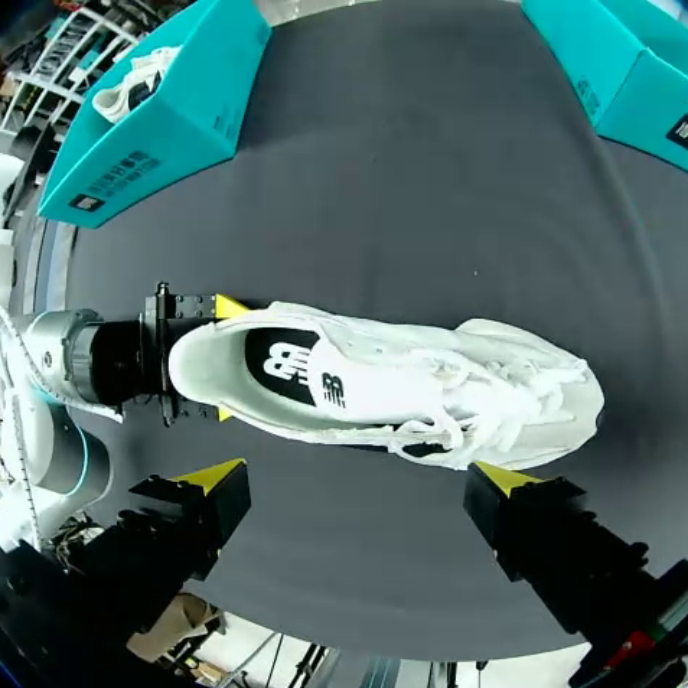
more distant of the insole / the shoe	insole
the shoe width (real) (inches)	3
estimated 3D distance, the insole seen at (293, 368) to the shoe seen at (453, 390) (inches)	5
